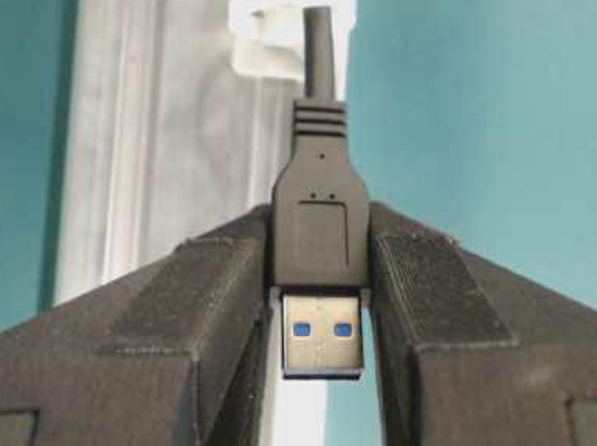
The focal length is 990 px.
how far away is the rail @ 177,48 from the camera in this shot
Measure in mm. A rough figure will do. -> 217mm.
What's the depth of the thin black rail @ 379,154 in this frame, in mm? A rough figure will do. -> No thin black rail in view.
